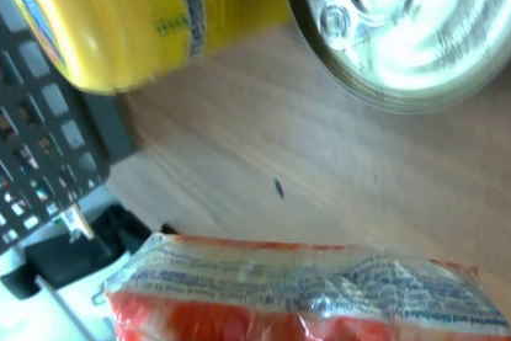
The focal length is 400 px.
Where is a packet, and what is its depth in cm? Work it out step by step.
Location: (276, 330)
Endpoints: (116, 327), (510, 327)
Span in pixels = 510 − 116 = 394 px
Real span ≈ 6.5 cm
Distance from the camera = focal length × real span ÷ span in pixels = 400 × 6.5 ÷ 394 = 6.6 cm
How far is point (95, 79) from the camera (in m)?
0.118
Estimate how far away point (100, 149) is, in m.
0.400
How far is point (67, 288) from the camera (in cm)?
246.6
